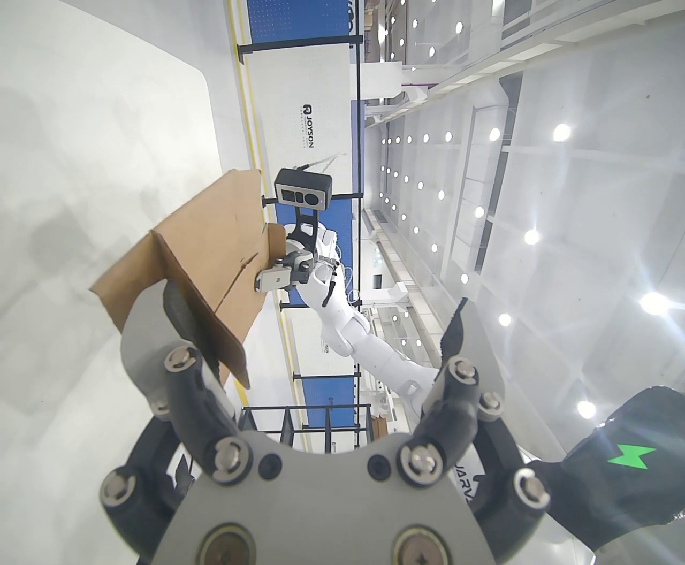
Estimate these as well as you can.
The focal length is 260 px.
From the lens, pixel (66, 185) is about 22.8 centimeters away.
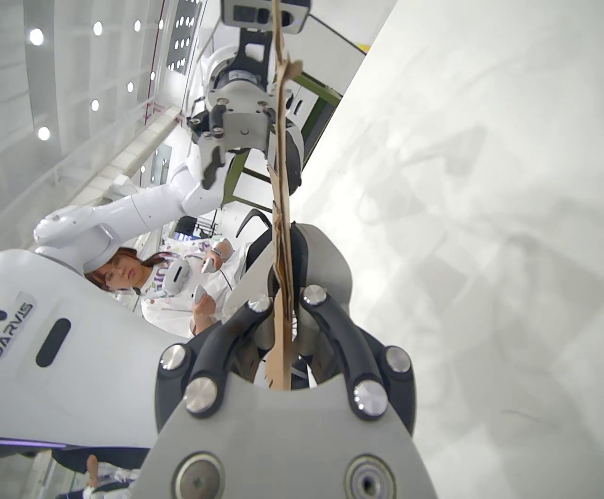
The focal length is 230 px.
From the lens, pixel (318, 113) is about 106.0 centimeters away.
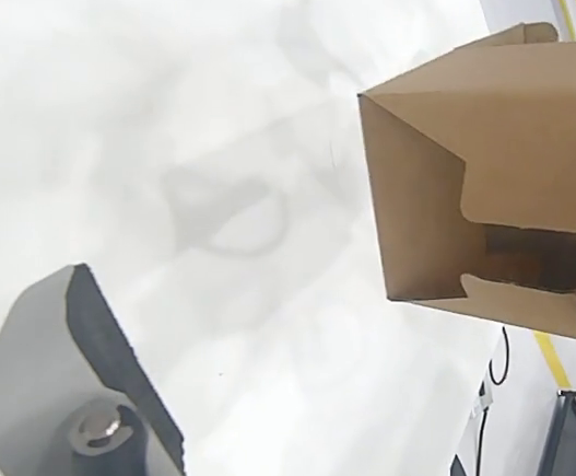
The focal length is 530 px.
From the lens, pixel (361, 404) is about 38.1 centimeters away.
